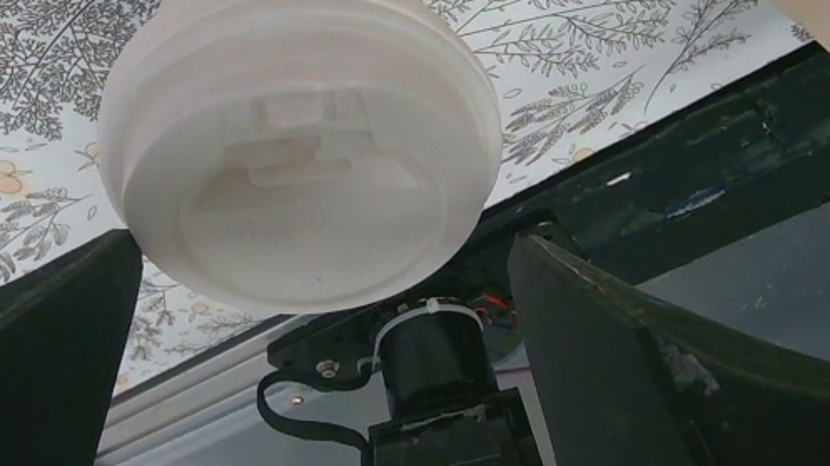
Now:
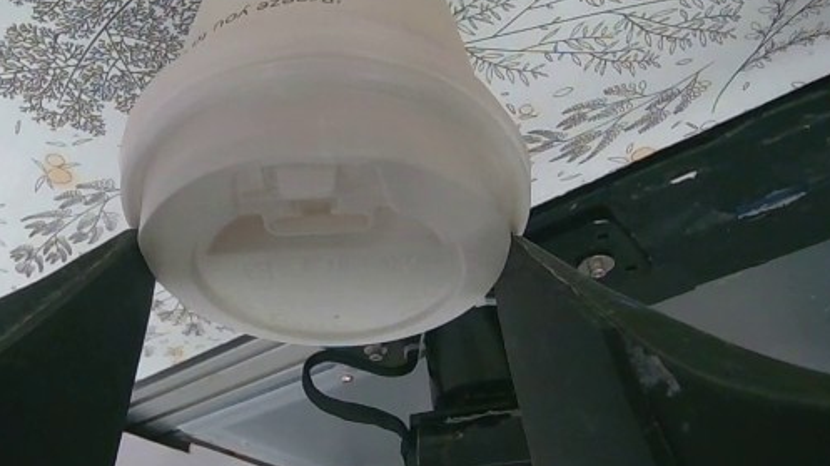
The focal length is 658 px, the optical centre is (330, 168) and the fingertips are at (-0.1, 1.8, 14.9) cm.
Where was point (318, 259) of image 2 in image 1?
[301, 213]
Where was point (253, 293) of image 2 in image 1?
[235, 257]
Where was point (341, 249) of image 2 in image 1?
[323, 201]
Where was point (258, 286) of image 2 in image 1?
[240, 249]
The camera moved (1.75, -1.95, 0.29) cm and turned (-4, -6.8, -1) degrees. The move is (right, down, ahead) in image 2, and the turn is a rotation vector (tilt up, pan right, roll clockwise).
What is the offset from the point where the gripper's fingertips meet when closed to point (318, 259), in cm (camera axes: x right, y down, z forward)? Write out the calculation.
Same point in image 1: (301, 213)
Lens distortion: small
With the camera's turn undone = (301, 213) rotated by (4, 6.8, 1) degrees = (379, 167)
Parallax in y = 167 − 259 = -92 px
Pixels from centre = 167 − 168 = -1 px
Depth = (focal length × move down − pixels from centre × move ahead) / parallax = (658 × (-1.95) − (-1) × 0.29) / (-92) = (-1283.1 − (-0.29)) / (-92) = -1282.81 / (-92) = 13.9 cm
Right of the camera = (x − centre x) × depth / focal length = (318 − 330) × 13.9 / 658 = -0.3 cm
Down from the camera = (y − centre y) × depth / focal length = (259 − 168) × 13.9 / 658 = 1.9 cm
From the fingertips = (right, down, depth) − fingertips = (-0.3, 1.9, 13.9) − (-0.1, 1.8, 14.9) = (-0.2, 0.1, -1.0) cm
Would closing now pinch that exact spot? yes
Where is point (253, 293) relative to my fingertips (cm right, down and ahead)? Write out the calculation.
Same point in image 1: (235, 257)
Lens distortion: small
With the camera's turn undone = (235, 257) rotated by (4, 6.8, 1) degrees = (313, 209)
Parallax in y = 209 − 293 = -84 px
Pixels from centre = 209 − 168 = 41 px
Depth = (focal length × move down − pixels from centre × move ahead) / parallax = (658 × (-1.95) − 41 × 0.29) / (-84) = (-1283.1 − 11.89) / (-84) = -1294.99 / (-84) = 15.4 cm
Right of the camera = (x − centre x) × depth / focal length = (253 − 330) × 15.4 / 658 = -1.8 cm
Down from the camera = (y − centre y) × depth / focal length = (293 − 168) × 15.4 / 658 = 2.9 cm
From the fingertips = (right, down, depth) − fingertips = (-1.8, 2.9, 15.4) − (-0.1, 1.8, 14.9) = (-1.7, 1.1, 0.5) cm
Would closing now pinch that exact spot? maybe
